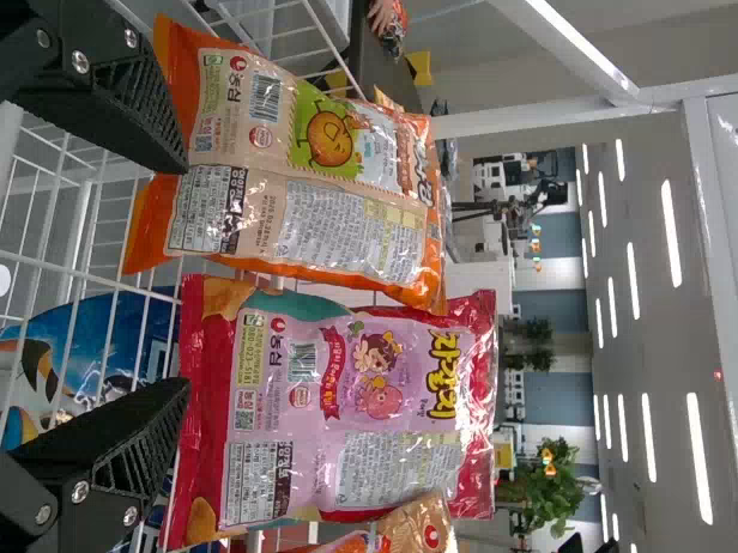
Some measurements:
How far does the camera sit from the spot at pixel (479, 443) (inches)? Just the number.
14.4
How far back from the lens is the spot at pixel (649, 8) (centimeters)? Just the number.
163.6
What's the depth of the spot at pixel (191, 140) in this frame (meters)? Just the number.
0.285
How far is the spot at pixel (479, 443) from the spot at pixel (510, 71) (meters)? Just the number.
1.837
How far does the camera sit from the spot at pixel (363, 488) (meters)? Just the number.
0.328
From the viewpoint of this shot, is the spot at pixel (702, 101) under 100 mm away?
No.
